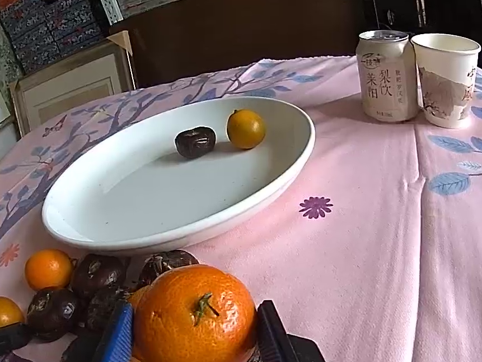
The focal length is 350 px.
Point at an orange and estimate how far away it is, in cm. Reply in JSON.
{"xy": [195, 316], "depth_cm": 10.6}
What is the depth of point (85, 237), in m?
0.28
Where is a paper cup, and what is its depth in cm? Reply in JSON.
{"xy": [444, 59], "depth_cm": 22.0}
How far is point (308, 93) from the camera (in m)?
0.41
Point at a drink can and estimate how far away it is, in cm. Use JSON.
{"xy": [385, 54], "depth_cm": 26.4}
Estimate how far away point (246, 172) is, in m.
0.29
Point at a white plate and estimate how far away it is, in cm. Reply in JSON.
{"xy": [130, 195], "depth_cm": 32.5}
